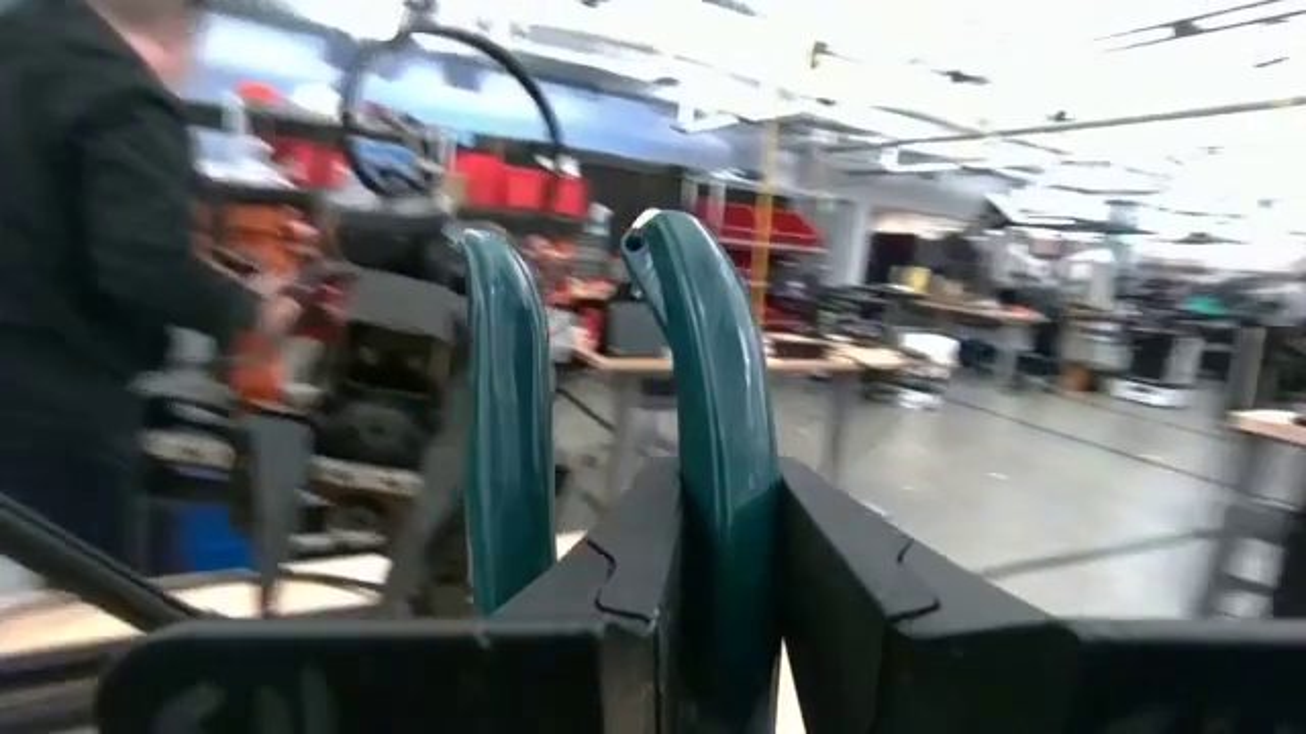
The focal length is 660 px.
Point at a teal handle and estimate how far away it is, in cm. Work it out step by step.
Pixel: (511, 447)
Opposite edges: (472, 422), (552, 420)
Size in pixels = √((552 − 472)² + (422 − 420)²) = 80 px
Physical size ≈ 1.3 cm
Distance from the camera = focal length × physical size / size in pixels = 660 × 1.3 / 80 = 10.7 cm
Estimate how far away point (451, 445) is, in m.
0.30
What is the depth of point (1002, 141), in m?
5.23
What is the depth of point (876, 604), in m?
0.06
